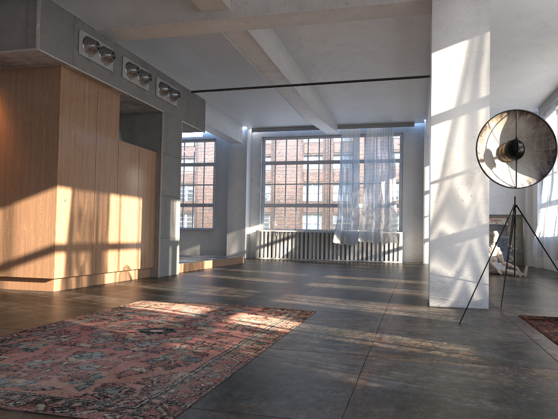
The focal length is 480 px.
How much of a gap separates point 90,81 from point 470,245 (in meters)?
5.13

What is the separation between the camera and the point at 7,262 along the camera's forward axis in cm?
586

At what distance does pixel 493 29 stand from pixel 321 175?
753 centimetres

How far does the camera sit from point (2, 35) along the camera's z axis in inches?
213

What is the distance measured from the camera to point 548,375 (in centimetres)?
256

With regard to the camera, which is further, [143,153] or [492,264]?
[492,264]

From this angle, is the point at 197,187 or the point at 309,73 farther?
the point at 197,187

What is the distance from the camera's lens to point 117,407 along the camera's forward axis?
6.51 feet

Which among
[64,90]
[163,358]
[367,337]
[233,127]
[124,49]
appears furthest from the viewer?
[233,127]

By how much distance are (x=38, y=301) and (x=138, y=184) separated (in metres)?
2.84

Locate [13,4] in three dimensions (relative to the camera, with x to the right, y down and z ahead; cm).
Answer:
(-320, -240, 539)

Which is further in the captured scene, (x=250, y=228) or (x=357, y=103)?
(x=250, y=228)

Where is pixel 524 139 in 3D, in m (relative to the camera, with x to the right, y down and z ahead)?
(2.13, -0.76, 4.58)

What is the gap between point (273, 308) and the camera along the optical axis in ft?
15.2

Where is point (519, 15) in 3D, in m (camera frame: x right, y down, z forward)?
(3.20, -2.97, 7.02)

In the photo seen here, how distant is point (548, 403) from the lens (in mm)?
2119

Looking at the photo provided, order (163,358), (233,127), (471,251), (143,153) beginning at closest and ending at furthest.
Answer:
(163,358), (471,251), (143,153), (233,127)

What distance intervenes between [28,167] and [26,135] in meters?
0.39

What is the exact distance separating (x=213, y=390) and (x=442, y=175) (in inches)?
144

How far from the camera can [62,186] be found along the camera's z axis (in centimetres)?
583

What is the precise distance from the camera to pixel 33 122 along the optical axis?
585cm

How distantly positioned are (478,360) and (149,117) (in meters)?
6.73

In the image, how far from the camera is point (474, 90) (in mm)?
5051
